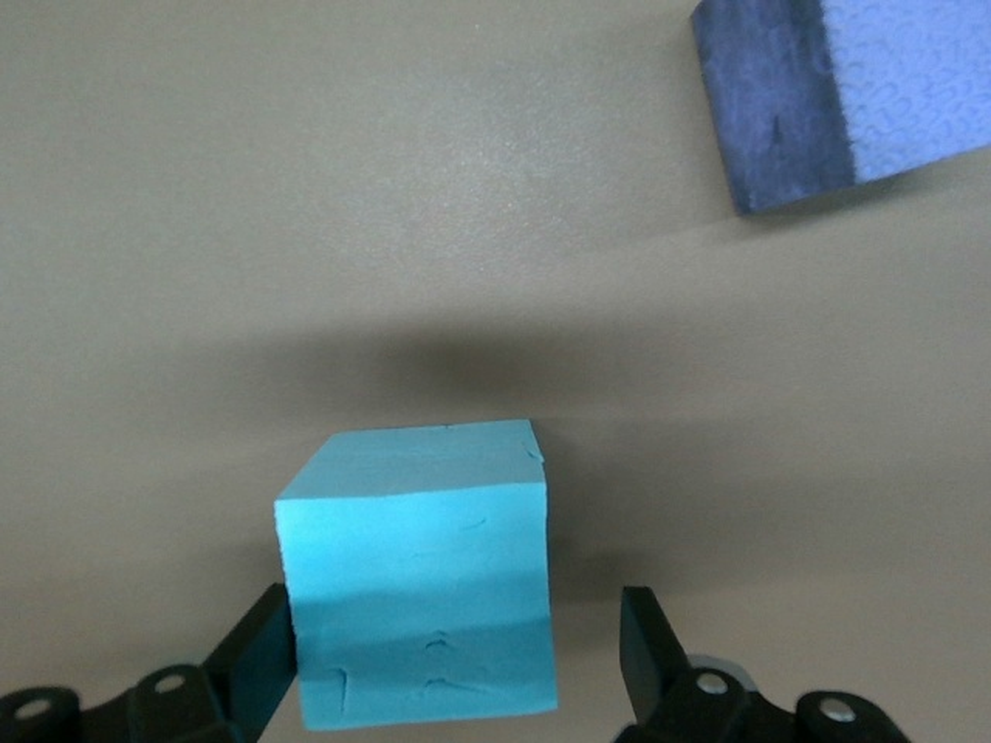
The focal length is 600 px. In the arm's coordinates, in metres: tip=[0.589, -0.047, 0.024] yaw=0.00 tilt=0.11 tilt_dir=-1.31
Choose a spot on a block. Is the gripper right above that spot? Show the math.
Block: pixel (411, 530)
Going straight down, the gripper lands at: (462, 605)
Gap right in the picture ≈ -0.009 m
Gap up in the picture ≈ 0.034 m
Picture right, in the arm's axes = (cos(yaw), sin(yaw)) = (cos(0.00), sin(0.00)) = (1.000, 0.000)
Picture up, in the arm's axes = (-sin(yaw), cos(yaw)) = (0.000, 1.000)
Move = gap right * picture right + gap up * picture up = -0.009 * (1.000, 0.000) + 0.034 * (0.000, 1.000) = (-0.009, 0.034) m
Goal = tip + move = (0.589, -0.047) + (-0.009, 0.034) = (0.580, -0.013) m
Length of the move = sqrt((-0.009)^2 + 0.034^2) = 0.035 m
Lined up (within 0.02 m)? 0.035 >= 0.02, so no
